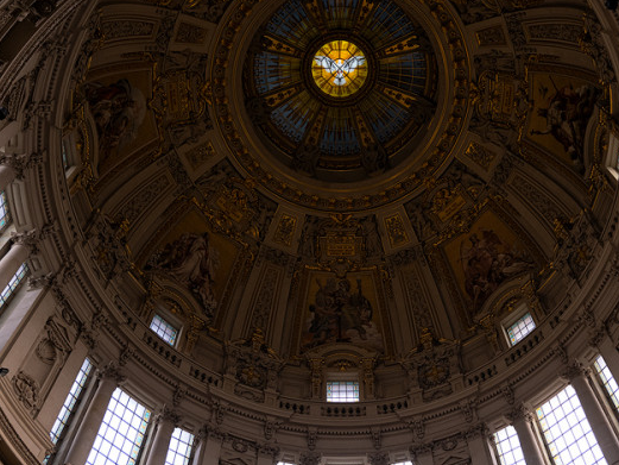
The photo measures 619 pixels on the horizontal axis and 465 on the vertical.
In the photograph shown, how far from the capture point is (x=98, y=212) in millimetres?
28548

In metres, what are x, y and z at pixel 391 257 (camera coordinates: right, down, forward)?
(3.70, 1.14, 35.44)

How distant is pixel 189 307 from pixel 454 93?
48.2 feet

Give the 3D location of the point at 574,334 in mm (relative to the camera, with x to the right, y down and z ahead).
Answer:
(8896, 3428, 26003)

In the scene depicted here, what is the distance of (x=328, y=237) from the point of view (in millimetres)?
36489

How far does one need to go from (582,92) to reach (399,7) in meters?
9.52

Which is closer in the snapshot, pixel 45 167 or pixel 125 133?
pixel 45 167

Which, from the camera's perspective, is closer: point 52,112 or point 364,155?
point 52,112

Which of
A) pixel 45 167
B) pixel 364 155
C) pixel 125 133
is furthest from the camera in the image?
pixel 364 155

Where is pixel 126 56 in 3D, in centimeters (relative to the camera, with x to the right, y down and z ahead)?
(-682, -654, 3034)

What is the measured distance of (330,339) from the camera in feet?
110

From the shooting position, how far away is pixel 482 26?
3235cm

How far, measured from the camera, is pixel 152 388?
26435mm

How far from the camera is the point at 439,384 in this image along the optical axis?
96.3ft

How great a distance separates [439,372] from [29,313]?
15.2 metres

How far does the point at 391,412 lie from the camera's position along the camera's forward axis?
94.1 feet

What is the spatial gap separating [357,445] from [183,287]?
380 inches

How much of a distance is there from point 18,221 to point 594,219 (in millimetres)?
19266

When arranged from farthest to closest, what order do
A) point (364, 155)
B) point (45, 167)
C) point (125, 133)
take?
point (364, 155)
point (125, 133)
point (45, 167)

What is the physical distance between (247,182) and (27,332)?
15.4 meters

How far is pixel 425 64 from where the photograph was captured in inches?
1426

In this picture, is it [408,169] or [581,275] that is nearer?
[581,275]

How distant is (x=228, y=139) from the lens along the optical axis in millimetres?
35918
